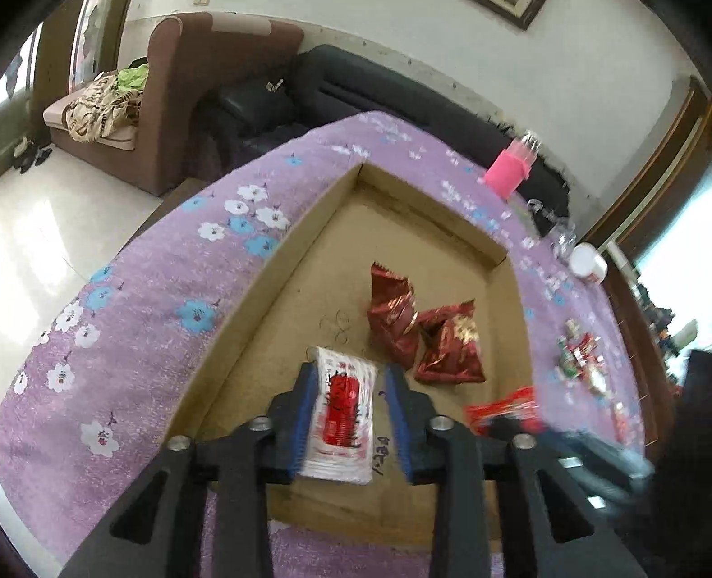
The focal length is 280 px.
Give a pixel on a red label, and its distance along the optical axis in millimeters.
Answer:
[343, 410], 131 millimeters

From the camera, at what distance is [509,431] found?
10.5 centimetres

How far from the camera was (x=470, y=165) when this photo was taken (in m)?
0.608

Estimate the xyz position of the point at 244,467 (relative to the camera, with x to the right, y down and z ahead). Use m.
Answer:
(-0.029, 0.046, 0.057)

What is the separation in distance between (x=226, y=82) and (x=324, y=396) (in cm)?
141.7

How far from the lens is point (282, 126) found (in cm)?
116.2

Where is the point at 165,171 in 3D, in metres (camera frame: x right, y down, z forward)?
(-0.895, -0.564, 0.998)

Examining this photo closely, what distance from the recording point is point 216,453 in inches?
2.59

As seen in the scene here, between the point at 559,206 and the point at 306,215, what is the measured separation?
1749mm

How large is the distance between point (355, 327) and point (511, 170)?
0.560 meters

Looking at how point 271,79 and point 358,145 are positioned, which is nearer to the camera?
point 358,145

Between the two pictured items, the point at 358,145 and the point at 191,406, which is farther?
the point at 358,145

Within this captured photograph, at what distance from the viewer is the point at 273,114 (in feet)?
3.510

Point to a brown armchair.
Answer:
(183, 85)

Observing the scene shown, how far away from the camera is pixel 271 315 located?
0.542 ft

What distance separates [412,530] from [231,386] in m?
0.134

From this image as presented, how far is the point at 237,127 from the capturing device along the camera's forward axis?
0.929 meters

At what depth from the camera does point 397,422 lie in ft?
0.281

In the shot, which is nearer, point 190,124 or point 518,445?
point 518,445
